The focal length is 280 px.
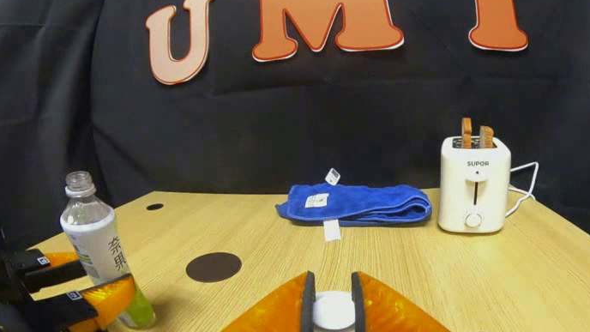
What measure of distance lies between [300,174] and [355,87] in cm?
27.8

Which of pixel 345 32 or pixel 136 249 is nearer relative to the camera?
pixel 136 249

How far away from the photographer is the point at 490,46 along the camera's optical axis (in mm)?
408

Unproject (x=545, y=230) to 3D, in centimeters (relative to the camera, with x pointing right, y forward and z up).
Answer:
(40.9, 29.7, -13.2)

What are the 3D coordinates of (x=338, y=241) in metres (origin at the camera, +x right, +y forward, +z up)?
(0.072, 0.451, -0.149)

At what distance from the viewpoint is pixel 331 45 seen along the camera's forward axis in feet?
1.80

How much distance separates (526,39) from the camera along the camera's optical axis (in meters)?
0.36

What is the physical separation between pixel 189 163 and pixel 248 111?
0.27m

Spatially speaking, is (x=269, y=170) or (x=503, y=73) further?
(x=269, y=170)

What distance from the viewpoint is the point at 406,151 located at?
570 millimetres

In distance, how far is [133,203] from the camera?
78.5 cm

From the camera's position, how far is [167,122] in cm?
76.5

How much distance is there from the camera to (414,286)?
28.8 centimetres

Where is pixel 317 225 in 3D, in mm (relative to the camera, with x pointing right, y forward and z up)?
(43, 527, -133)

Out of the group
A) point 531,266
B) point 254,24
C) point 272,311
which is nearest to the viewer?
point 272,311

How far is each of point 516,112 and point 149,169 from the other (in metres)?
1.07

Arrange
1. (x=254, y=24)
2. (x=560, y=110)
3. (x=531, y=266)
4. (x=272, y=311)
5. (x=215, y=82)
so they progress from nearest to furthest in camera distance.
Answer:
(x=272, y=311) < (x=531, y=266) < (x=560, y=110) < (x=254, y=24) < (x=215, y=82)

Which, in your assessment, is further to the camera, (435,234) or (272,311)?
(435,234)

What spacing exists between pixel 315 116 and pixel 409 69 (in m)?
0.24

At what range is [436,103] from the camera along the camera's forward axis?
0.51 meters

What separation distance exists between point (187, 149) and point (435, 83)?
2.268 ft

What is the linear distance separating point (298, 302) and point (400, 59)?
21.75 inches

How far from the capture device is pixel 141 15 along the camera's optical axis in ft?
2.31
